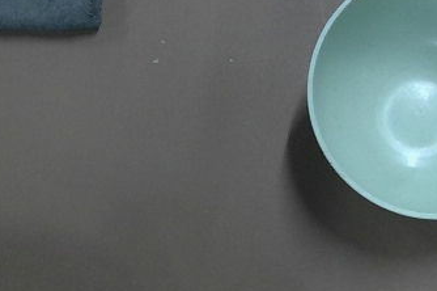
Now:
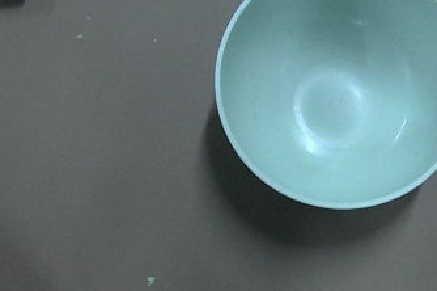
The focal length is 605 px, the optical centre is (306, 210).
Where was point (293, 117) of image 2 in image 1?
[378, 128]
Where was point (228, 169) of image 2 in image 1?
[312, 185]
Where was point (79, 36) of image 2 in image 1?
[155, 60]
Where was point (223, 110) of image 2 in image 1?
[316, 123]
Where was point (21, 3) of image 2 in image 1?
[95, 31]
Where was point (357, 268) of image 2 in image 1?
out of view
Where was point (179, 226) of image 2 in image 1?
[267, 244]
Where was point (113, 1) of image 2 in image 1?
[186, 24]
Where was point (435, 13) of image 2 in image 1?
out of view
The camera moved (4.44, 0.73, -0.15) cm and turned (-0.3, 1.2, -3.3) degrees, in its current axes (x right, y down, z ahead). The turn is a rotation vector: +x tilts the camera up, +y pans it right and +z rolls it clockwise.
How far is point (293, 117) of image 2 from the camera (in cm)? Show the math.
Same point in image 1: (378, 128)
Lens distortion: small
With the camera's turn undone = (378, 128) rotated by (0.3, -1.2, 3.3) degrees = (370, 129)
Shift in x = 370 - 293 = 77 px
Pixels from centre = 370 - 306 = 64 px
Depth = (focal length × move right - pixels from centre × move ahead) / shift = (605 × 4.44 - 64 × (-0.15)) / 77 = (2686.2 - (-9.6)) / 77 = 2695.8 / 77 = 35.0 cm
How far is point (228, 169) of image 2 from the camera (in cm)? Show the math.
Same point in image 1: (312, 185)
Lens distortion: small
With the camera's turn undone = (312, 185) rotated by (0.3, -1.2, 3.3) degrees = (301, 182)
Shift in x = 301 - 228 = 73 px
Pixels from centre = 301 - 306 = -5 px
Depth = (focal length × move right - pixels from centre × move ahead) / shift = (605 × 4.44 - (-5) × (-0.15)) / 73 = (2686.2 - 0.75) / 73 = 2685.45 / 73 = 36.8 cm
